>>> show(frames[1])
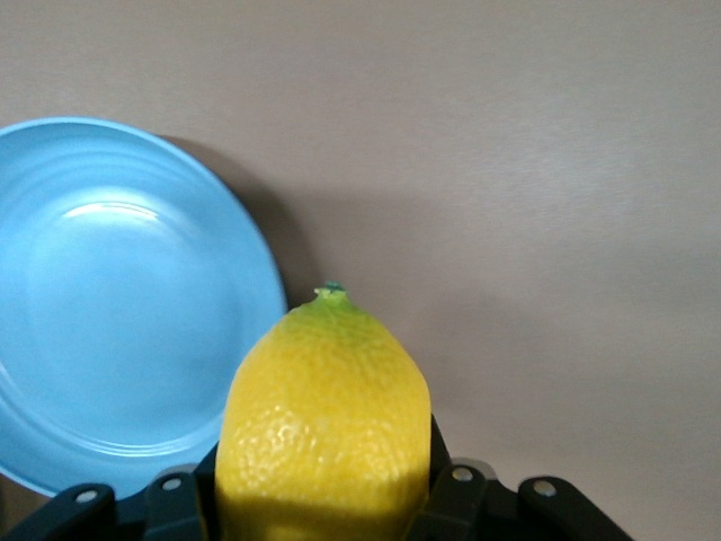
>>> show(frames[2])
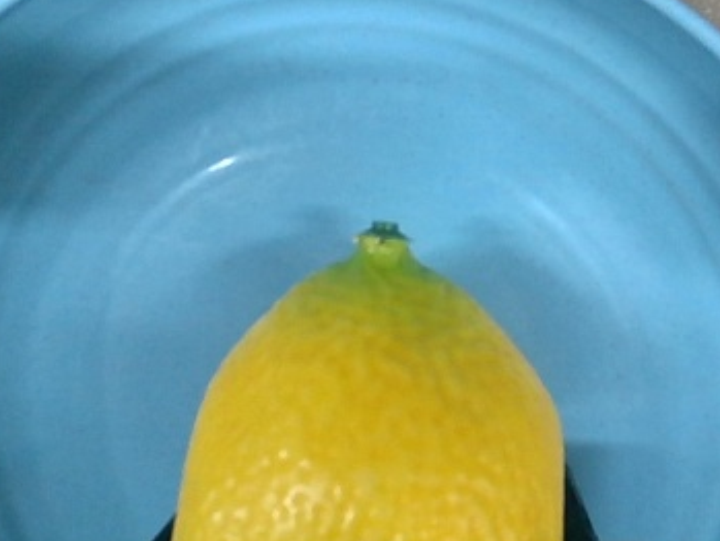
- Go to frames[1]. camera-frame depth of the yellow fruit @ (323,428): 9.6 cm
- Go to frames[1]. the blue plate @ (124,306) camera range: 22.7 cm
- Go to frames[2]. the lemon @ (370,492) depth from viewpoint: 9.8 cm
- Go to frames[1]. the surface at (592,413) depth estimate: 22.7 cm
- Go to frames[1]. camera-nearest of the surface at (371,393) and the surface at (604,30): the surface at (371,393)
